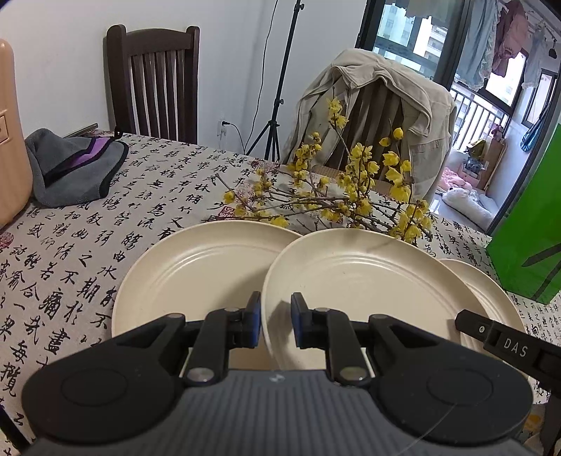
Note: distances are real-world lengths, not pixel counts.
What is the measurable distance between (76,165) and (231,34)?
1.133 meters

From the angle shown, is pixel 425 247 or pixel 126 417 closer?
pixel 126 417

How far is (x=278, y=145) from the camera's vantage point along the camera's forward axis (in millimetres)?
1599

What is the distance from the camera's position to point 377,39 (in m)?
1.362

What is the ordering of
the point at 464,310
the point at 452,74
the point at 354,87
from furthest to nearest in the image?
1. the point at 452,74
2. the point at 354,87
3. the point at 464,310

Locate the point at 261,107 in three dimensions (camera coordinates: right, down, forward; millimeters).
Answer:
(-106, -776, 1476)

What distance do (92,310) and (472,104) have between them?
430.2 centimetres

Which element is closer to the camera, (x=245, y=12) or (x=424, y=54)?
(x=245, y=12)

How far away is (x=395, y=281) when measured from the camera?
222mm

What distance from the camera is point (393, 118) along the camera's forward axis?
896mm

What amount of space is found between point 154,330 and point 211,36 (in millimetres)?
1187

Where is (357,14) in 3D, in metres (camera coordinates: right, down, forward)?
(0.486, -1.349, 1.137)

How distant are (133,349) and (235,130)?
1.582 meters

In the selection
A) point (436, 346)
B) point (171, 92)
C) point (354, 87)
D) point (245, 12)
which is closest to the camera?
point (436, 346)

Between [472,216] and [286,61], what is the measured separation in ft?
7.793

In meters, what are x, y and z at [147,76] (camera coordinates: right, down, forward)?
(-0.373, -0.449, 0.581)

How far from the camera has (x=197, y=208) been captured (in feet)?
1.025

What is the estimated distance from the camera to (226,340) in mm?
77

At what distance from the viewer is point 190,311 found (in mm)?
200

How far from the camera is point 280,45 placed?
120.7cm

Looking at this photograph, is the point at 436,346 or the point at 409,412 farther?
the point at 436,346

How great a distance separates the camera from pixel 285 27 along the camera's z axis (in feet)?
3.690

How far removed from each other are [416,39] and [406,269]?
1.972 meters
